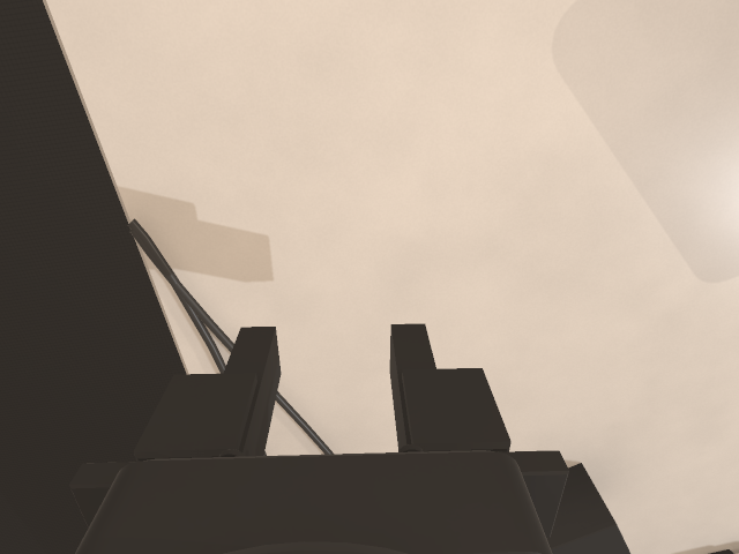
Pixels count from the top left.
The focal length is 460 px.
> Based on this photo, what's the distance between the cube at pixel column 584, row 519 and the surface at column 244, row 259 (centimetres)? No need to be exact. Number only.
19
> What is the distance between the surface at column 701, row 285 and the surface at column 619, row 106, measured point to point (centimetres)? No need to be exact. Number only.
9
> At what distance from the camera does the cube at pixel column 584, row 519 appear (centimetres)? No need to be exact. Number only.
21
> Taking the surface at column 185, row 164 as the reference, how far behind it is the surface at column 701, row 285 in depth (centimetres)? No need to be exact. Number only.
4
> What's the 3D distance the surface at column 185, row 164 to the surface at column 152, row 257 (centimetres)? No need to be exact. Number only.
4
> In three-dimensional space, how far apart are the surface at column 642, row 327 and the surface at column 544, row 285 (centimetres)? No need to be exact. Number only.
5
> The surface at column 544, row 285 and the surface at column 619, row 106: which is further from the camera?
surface at column 544, row 285
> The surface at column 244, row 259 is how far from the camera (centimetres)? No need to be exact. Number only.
17
